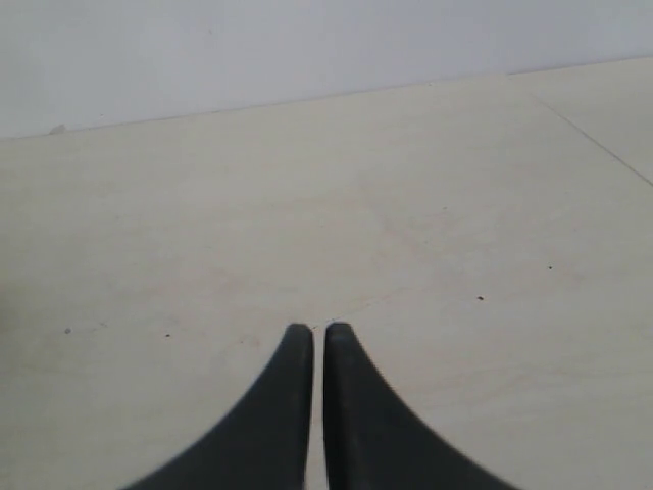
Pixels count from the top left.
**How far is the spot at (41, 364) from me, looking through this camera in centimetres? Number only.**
33.4

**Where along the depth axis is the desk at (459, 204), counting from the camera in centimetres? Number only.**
45.0

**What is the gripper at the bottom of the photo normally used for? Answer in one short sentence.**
It is used for grasping and holding objects.

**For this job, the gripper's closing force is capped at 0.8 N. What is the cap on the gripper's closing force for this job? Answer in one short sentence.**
The closing force is capped at 0.8 N.

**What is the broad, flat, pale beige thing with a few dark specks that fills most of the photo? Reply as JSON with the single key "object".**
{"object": "tabletop"}

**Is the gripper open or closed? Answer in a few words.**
Almost fully closed.

